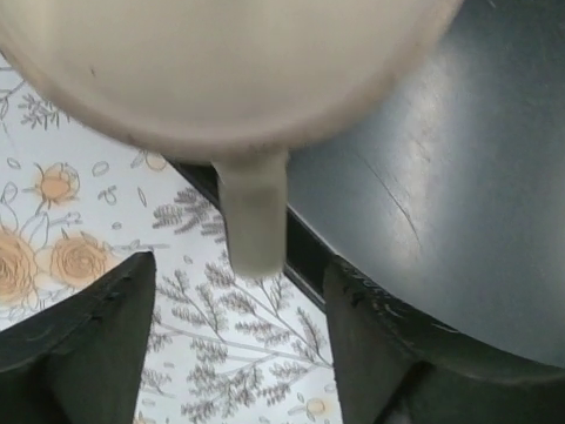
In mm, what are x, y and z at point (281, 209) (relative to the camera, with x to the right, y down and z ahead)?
(-1, -1, 121)

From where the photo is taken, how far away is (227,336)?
246 mm

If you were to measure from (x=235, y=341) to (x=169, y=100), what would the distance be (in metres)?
0.17

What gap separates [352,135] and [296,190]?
33 mm

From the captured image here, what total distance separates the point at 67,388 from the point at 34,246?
17.6 cm

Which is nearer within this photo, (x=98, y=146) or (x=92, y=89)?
(x=92, y=89)

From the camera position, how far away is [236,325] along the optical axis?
9.62 inches

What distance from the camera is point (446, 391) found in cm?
6.0

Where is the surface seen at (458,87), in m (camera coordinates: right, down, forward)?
(0.070, -0.050, 0.205)

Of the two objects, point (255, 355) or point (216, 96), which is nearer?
point (216, 96)

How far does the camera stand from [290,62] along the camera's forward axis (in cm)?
9.4

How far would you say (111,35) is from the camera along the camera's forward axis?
0.300ft

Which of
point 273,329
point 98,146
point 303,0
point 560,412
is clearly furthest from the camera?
point 273,329

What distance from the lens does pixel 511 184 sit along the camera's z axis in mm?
220

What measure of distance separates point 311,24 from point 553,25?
149mm

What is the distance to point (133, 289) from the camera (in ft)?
0.38

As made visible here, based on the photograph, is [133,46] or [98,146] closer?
[133,46]

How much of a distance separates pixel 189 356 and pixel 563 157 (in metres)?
0.19

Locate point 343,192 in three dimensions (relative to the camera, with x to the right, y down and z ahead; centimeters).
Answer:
(2.6, -0.9, 22.0)

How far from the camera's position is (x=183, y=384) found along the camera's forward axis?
256 millimetres

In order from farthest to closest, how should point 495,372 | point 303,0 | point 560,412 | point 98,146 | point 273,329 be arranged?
point 273,329
point 98,146
point 303,0
point 495,372
point 560,412

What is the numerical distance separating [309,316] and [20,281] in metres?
0.14

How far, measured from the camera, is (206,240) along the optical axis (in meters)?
0.23
